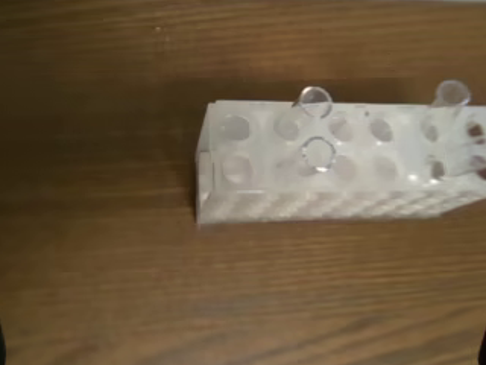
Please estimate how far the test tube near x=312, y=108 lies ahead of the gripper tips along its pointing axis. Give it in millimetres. 192 millimetres in the pointing direction.
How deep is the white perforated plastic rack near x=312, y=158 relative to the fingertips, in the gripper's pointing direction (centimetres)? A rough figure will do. The white perforated plastic rack near x=312, y=158: 18 centimetres.
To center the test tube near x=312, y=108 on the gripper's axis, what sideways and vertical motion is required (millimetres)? You'd move 29 millimetres right and 25 millimetres down.
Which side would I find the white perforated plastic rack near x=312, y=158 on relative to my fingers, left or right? Going by the photo, right.
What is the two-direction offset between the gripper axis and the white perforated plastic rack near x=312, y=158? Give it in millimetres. You'd move 29 millimetres right and 48 millimetres down.
